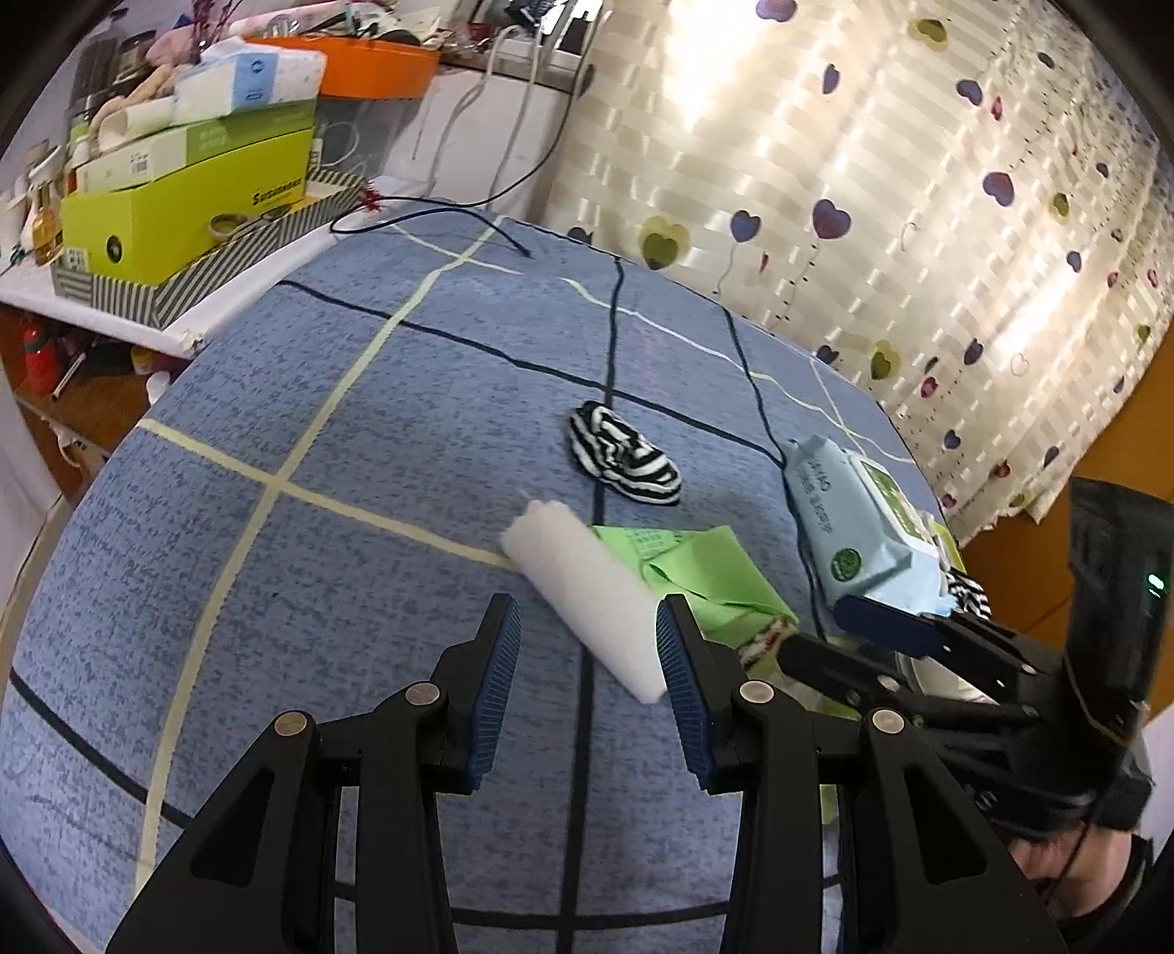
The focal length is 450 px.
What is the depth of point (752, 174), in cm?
45.1
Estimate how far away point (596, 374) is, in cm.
33.0
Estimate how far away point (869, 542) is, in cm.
26.1
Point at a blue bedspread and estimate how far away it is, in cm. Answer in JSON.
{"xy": [287, 538], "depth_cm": 16.8}
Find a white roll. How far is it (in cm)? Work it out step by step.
Location: (605, 604)
Edges: (568, 625), (628, 568)
Span in the image = √((628 - 568)² + (625 - 568)²) = 83 px
Actual span ≈ 3.7 cm
Distance = focal length · actual span / span in the image = 450 · 3.7 / 83 = 20.1 cm
